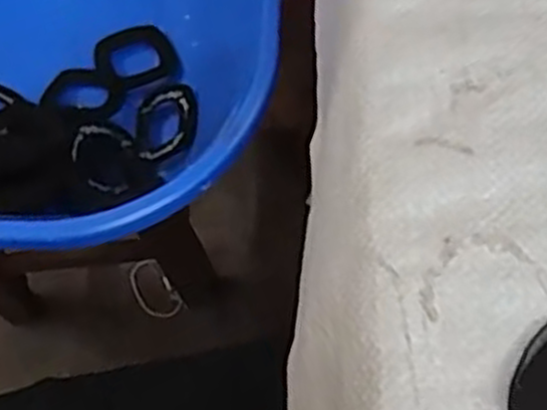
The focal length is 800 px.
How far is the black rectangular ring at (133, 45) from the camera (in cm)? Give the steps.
Endpoints: (94, 70), (173, 44)
True size ≈ 6.6 cm
Apparent size = √((173 - 94)² + (70 - 44)²) = 83 px
Distance = focal length × true size / apparent size = 800 × 6.6 / 83 = 63.6 cm
